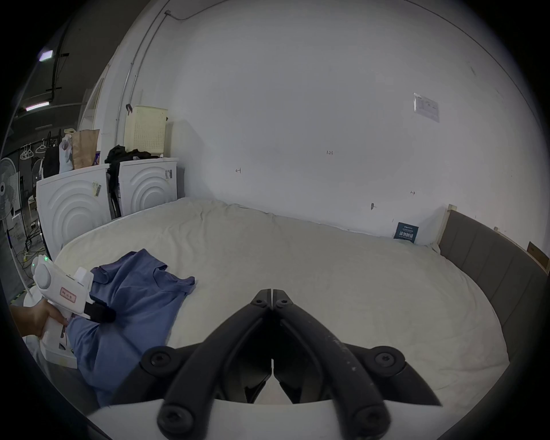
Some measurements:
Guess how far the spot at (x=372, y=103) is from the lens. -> 29.1 inches.
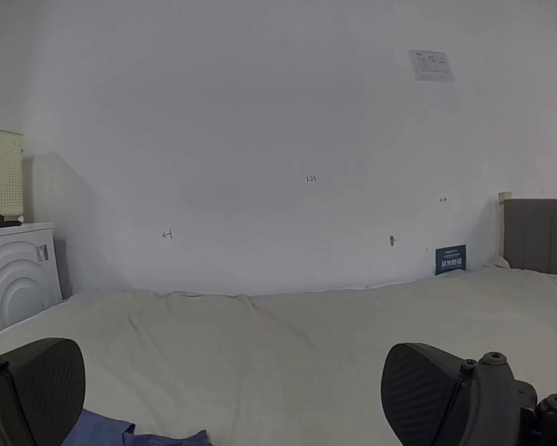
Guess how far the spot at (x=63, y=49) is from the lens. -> 43.4 inches.
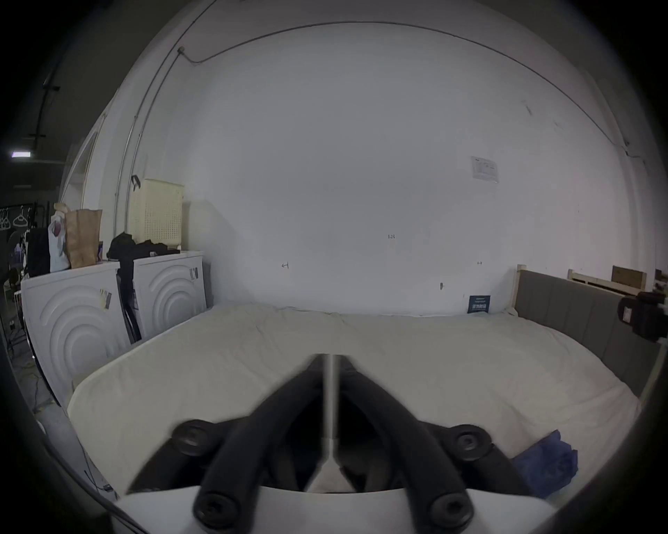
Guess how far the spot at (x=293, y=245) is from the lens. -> 47.3 inches.
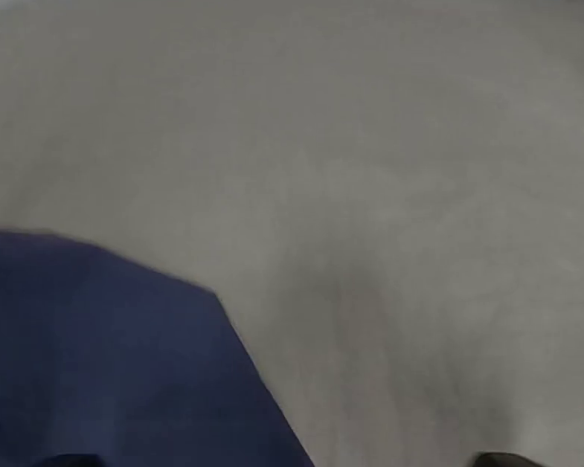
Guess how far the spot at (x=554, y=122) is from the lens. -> 10.9 inches.
